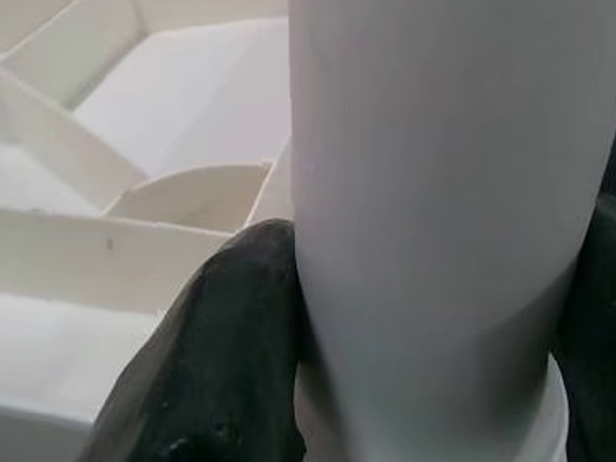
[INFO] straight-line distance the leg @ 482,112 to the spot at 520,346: 3cm
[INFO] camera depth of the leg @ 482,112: 6cm
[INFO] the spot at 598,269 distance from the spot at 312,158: 3cm
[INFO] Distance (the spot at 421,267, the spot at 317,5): 3cm
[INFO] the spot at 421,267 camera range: 7cm
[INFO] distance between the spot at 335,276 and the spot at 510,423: 3cm
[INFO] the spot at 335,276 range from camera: 7cm
